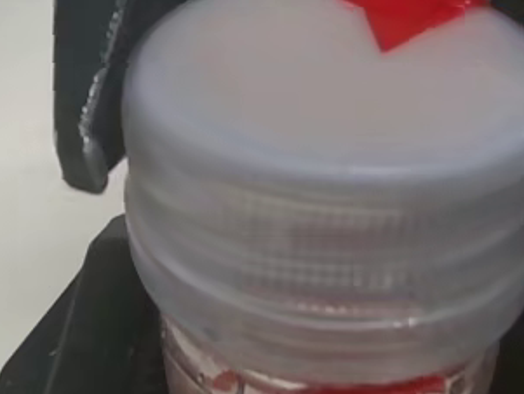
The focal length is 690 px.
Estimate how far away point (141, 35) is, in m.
0.068
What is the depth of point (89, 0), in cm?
6.7
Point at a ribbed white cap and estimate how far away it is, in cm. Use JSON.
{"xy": [390, 229], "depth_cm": 5.0}
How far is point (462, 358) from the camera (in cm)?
5.7
